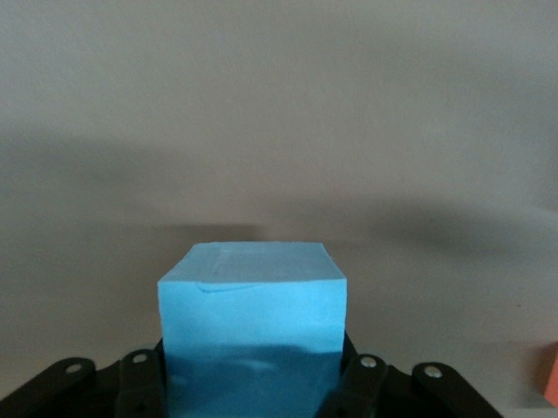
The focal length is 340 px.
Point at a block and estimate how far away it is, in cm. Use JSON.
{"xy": [253, 311], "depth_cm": 11.1}
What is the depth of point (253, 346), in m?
0.113
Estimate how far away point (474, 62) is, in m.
0.210
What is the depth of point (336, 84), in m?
0.200
